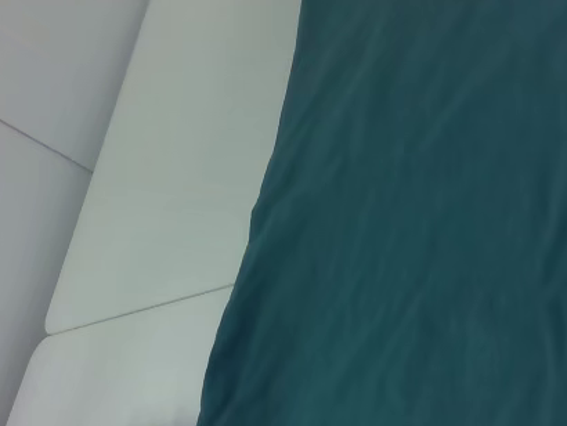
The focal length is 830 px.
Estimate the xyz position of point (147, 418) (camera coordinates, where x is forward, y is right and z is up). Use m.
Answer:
(0.630, -0.104, -0.157)

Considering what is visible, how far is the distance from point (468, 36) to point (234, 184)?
23.5cm

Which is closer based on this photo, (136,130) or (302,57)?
(302,57)

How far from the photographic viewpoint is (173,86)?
2.956 feet

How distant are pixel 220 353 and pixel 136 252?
23.8cm

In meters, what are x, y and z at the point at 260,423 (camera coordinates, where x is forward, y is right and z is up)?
(0.515, -0.014, -0.131)

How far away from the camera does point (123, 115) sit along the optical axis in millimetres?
980

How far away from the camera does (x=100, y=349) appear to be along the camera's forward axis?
747 millimetres

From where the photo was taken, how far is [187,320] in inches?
25.66

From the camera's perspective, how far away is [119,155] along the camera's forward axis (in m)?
0.93

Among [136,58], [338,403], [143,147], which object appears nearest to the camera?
[338,403]

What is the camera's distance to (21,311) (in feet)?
2.96

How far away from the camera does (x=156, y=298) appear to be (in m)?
0.71

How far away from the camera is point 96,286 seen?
81.8 centimetres

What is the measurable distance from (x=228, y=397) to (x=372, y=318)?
0.412 feet

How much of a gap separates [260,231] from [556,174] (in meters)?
0.24

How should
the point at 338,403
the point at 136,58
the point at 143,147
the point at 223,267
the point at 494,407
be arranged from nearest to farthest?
the point at 494,407, the point at 338,403, the point at 223,267, the point at 143,147, the point at 136,58

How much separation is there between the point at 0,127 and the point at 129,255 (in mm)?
258

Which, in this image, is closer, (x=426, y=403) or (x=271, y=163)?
(x=426, y=403)

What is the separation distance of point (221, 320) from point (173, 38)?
1.550 feet

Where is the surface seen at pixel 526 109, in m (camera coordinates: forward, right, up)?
(0.476, 0.133, 0.056)

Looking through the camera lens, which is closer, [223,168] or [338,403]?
[338,403]

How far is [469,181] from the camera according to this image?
48.4cm
